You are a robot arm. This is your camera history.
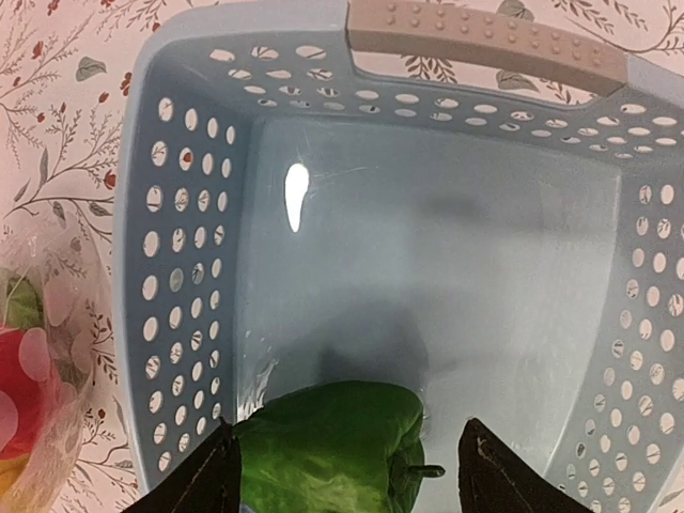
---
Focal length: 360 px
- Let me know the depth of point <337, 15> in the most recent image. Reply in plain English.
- The depth of point <337, 15> in the most recent image is 8.0 cm.
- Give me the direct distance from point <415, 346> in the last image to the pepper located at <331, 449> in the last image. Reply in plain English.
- The actual distance between point <415, 346> in the last image and the pepper located at <331, 449> in the last image is close to 6.9 cm.
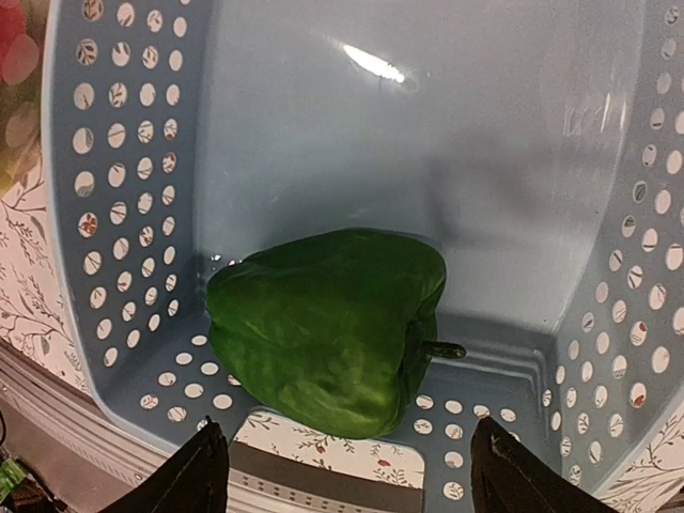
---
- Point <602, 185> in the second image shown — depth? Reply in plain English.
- The estimated depth of point <602, 185> in the second image shown from the camera is 12.8 cm.
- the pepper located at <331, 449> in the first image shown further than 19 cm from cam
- no
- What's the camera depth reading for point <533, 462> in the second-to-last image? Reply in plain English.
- Point <533, 462> in the second-to-last image appears at a camera distance of 17.1 cm.
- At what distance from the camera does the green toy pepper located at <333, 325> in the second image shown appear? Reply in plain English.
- The depth of the green toy pepper located at <333, 325> in the second image shown is 11.3 cm.
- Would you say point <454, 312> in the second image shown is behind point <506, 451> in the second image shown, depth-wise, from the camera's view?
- yes
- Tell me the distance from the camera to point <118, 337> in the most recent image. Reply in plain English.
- The photo places point <118, 337> in the most recent image at a depth of 13.2 cm.
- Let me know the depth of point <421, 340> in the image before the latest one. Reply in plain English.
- From the lens, point <421, 340> in the image before the latest one is about 17.0 cm away.
